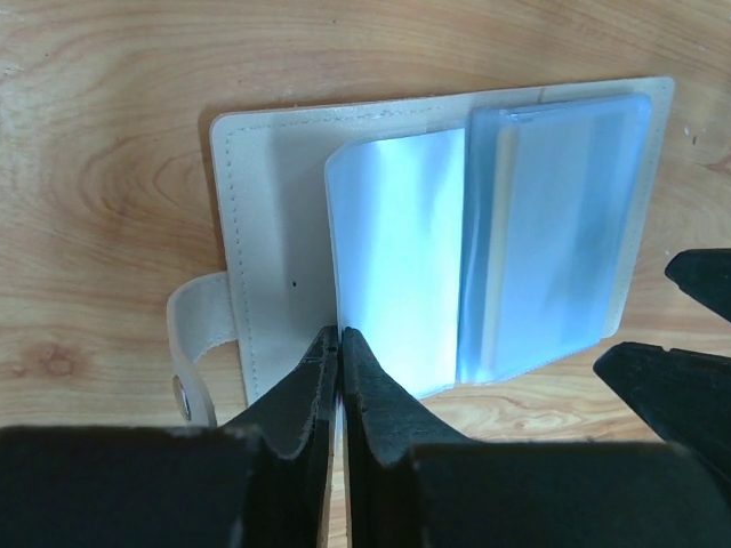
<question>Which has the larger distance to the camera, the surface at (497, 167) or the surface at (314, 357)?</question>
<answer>The surface at (497, 167)</answer>
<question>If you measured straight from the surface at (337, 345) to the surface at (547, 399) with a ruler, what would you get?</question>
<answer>Roughly 138 mm</answer>
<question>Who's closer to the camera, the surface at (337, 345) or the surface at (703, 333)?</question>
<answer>The surface at (337, 345)</answer>
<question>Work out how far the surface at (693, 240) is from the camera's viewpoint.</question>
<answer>Roughly 228 mm</answer>
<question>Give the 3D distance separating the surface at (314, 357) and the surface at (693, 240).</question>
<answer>Roughly 199 mm</answer>
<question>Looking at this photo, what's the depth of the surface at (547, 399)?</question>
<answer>Roughly 226 mm</answer>
